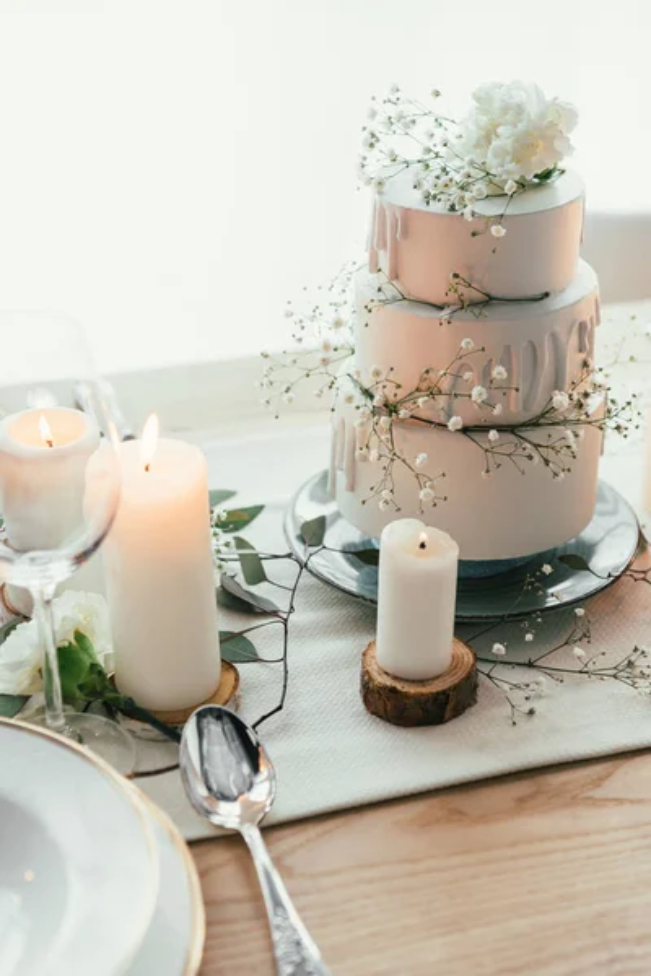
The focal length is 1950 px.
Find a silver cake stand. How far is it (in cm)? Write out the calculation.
Pixel: (477, 589)
Edge pixels: (292, 547), (624, 566)
Apparent size = sqrt((624 - 292)^2 + (566 - 547)^2) = 333 px
Real size ≈ 24.1 cm
Depth = focal length * real size / apparent size = 1950 * 24.1 / 333 = 141.1 cm
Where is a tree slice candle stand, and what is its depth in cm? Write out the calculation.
Pixel: (420, 693)
Edge pixels: (362, 695), (476, 685)
Apparent size = sqrt((476 - 362)^2 + (695 - 685)^2) = 114 px
Real size ≈ 7.6 cm
Depth = focal length * real size / apparent size = 1950 * 7.6 / 114 = 130.0 cm
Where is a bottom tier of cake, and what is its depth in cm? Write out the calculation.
Pixel: (464, 485)
Edge pixels: (331, 466), (591, 505)
Apparent size = sqrt((591 - 331)^2 + (505 - 466)^2) = 263 px
Real size ≈ 18.3 cm
Depth = focal length * real size / apparent size = 1950 * 18.3 / 263 = 135.7 cm
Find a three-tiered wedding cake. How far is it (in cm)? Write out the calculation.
Pixel: (474, 337)
Edge pixels: (464, 558), (490, 87)
Apparent size = sqrt((490 - 464)^2 + (558 - 87)^2) = 472 px
Real size ≈ 32.0 cm
Depth = focal length * real size / apparent size = 1950 * 32.0 / 472 = 132.2 cm
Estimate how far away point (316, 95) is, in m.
1.686
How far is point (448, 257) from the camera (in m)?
1.294
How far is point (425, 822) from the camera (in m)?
1.222
